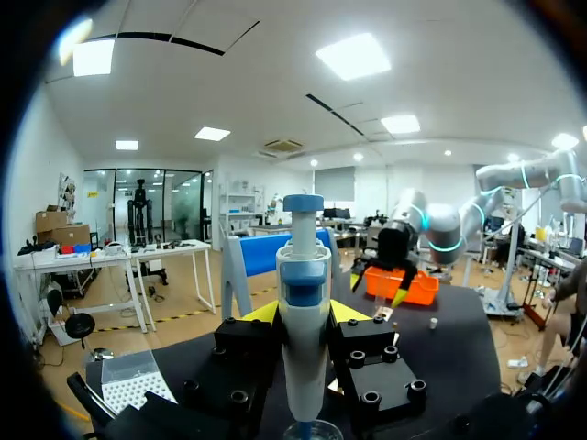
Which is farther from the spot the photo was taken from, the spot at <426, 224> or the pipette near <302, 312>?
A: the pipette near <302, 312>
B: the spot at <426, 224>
B
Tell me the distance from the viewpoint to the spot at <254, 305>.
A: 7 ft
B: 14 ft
A
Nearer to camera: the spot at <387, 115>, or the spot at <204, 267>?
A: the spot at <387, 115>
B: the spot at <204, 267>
A
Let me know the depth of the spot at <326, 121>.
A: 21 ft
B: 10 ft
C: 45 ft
B
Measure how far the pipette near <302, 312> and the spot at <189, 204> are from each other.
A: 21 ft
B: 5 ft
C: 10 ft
A
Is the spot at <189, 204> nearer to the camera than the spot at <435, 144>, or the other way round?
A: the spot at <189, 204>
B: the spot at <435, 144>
B
